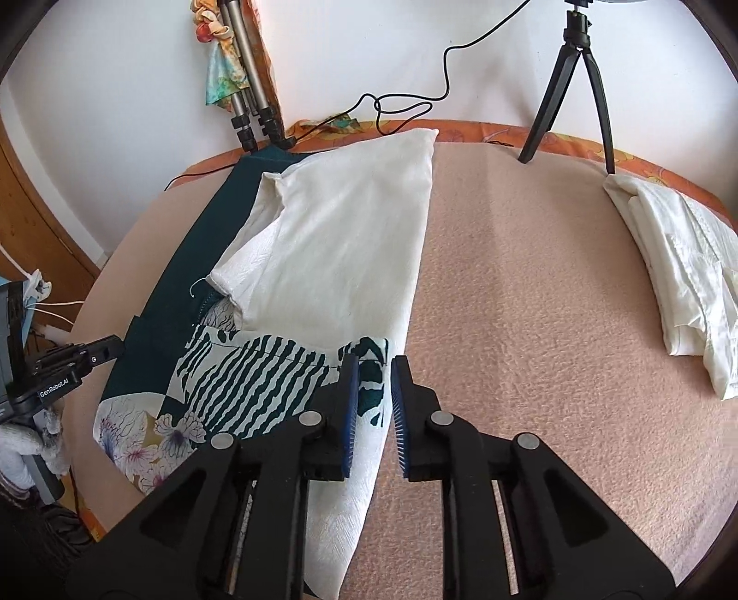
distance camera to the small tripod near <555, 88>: 187 millimeters
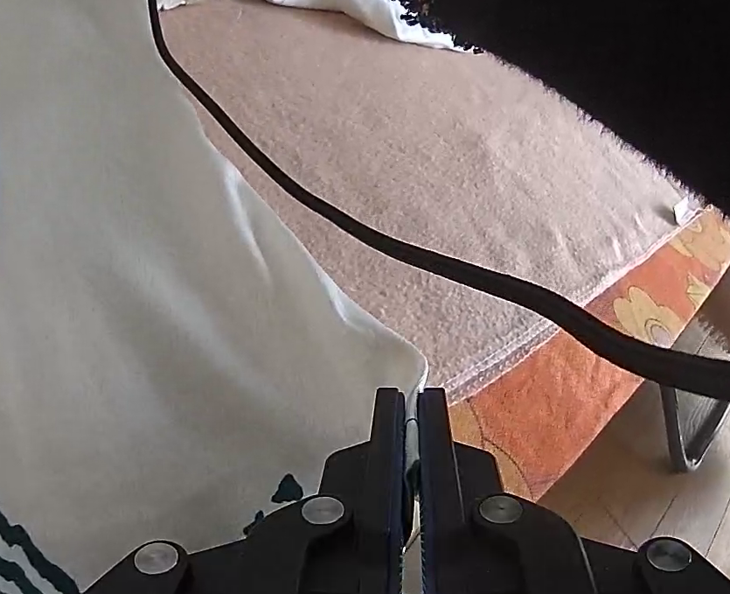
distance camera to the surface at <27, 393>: 114 millimeters
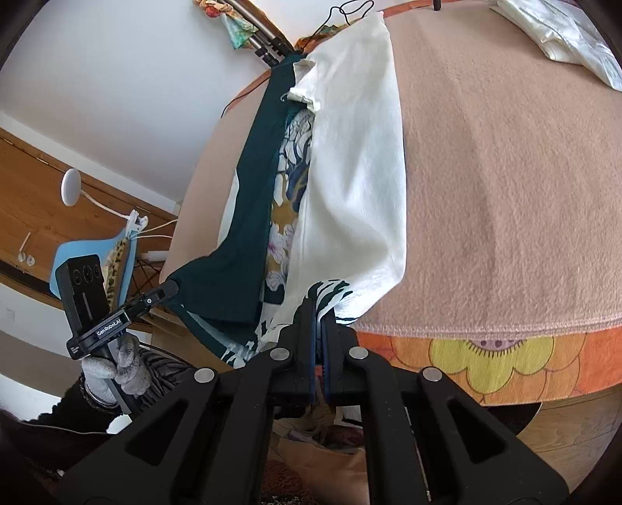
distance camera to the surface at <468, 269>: 122 millimeters
